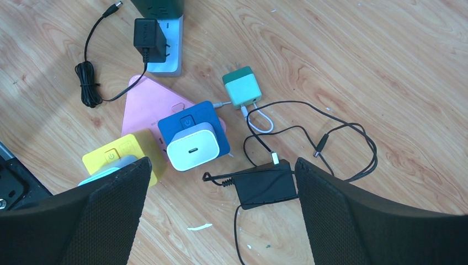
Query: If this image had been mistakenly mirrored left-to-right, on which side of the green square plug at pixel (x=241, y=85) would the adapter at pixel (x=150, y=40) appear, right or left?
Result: right
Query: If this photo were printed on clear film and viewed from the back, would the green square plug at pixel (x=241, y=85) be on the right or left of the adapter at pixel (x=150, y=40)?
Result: left
